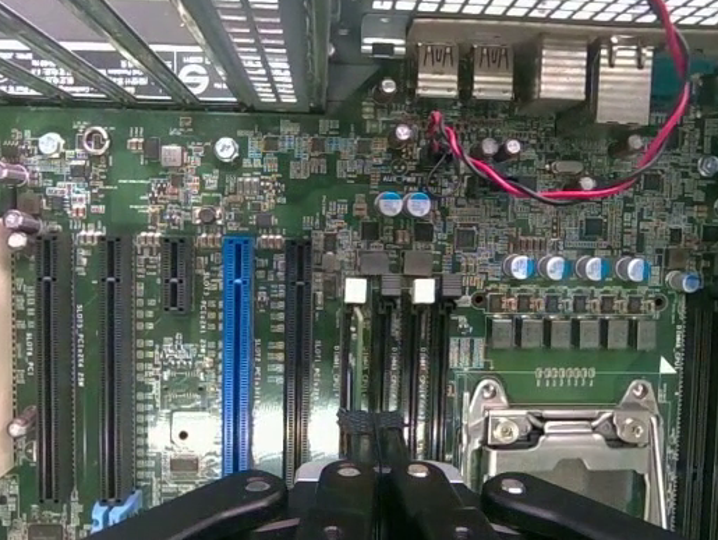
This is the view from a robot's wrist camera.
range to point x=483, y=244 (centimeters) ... 19.4
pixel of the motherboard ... x=183, y=196
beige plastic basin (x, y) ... Not found
